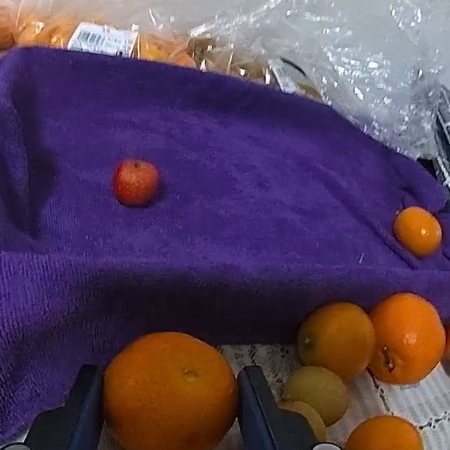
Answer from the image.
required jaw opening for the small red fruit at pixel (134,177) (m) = 0.02
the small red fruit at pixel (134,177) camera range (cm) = 19
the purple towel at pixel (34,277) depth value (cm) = 12
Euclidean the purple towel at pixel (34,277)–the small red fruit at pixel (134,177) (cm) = 9
